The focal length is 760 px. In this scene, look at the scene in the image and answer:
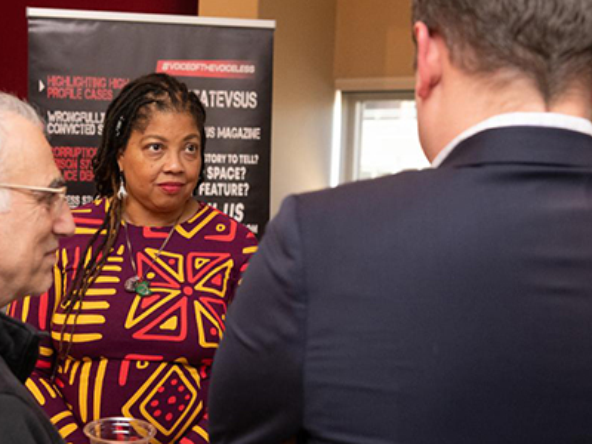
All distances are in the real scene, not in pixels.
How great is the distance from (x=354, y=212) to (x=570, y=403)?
0.99ft

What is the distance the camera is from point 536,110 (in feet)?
2.72

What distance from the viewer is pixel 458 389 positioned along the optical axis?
80 centimetres

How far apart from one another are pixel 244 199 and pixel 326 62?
2.53m

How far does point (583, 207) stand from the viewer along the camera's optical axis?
80cm

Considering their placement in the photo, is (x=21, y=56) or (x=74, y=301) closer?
(x=74, y=301)

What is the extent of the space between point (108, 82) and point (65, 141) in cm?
34

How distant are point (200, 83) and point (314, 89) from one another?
7.51 ft

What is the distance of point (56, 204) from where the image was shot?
1159mm

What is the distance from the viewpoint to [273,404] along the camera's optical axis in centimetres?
84

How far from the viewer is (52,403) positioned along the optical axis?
5.87 feet

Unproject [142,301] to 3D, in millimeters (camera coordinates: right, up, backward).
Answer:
(-386, -200, -1887)

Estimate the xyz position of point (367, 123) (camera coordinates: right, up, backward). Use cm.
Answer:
(58, 80, -619)

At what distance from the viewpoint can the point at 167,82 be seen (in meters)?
2.21

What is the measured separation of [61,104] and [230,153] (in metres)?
0.81

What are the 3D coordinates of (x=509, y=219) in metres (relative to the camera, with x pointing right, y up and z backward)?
(0.22, 0.00, -0.78)

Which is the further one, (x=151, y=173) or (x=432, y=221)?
(x=151, y=173)

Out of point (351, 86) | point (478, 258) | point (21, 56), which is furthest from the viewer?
point (351, 86)

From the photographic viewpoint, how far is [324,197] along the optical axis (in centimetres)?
83

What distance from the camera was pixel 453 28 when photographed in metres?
0.84

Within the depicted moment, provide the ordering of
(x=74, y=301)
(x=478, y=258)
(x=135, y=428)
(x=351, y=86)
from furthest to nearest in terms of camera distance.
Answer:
(x=351, y=86) → (x=74, y=301) → (x=135, y=428) → (x=478, y=258)

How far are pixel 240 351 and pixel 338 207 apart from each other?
0.20m

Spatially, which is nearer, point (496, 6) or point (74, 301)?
point (496, 6)
